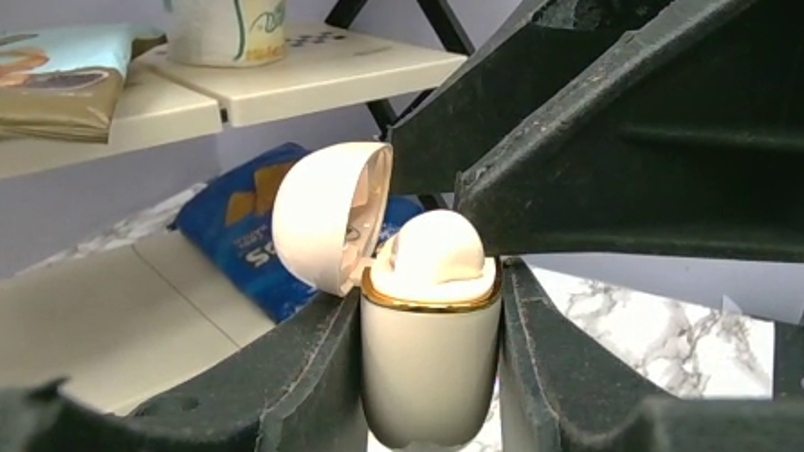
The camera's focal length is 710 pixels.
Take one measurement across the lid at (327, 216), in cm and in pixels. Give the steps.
Actual size ≈ 2.4 cm
Opposite edges: (310, 286), (346, 142)
Apparent size = √((346 − 310)² + (286 − 142)²) = 148 px
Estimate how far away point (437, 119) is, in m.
0.159
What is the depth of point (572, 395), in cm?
7.6
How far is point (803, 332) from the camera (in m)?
0.684
